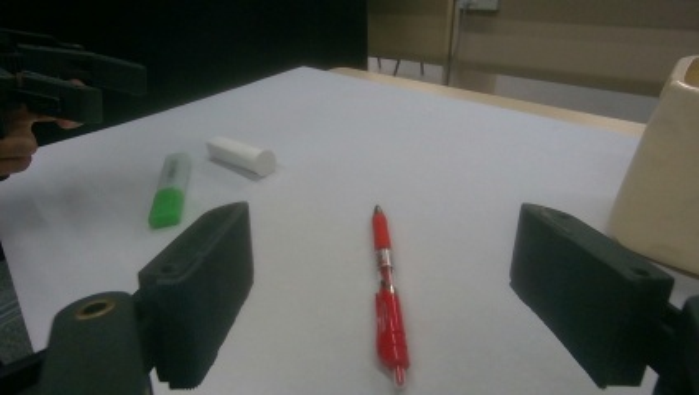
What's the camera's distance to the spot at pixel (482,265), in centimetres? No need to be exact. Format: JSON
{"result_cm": 24}
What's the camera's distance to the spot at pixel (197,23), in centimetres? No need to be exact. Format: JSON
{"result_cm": 66}
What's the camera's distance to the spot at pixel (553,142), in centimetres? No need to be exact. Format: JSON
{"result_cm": 38}
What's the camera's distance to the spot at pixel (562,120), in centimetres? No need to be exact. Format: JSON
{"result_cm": 43}
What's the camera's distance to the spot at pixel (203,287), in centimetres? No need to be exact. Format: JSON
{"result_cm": 7}
